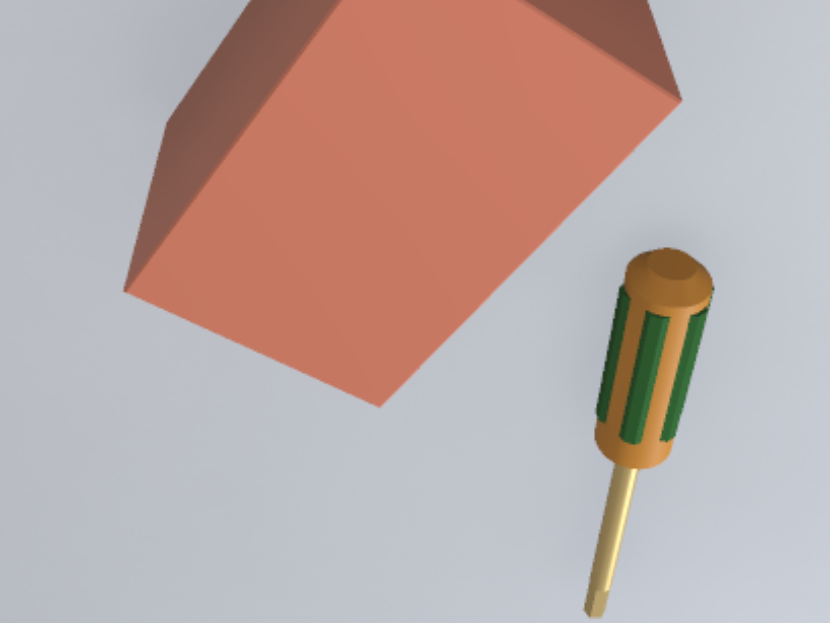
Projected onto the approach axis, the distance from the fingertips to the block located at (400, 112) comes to 3.4 cm.
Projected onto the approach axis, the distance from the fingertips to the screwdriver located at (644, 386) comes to 5.9 cm.
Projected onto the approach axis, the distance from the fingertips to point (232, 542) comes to 7.5 cm.
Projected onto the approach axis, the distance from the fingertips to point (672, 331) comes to 5.9 cm.
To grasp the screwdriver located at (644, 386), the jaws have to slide right.
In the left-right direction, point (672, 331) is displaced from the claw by 4.4 cm to the right.
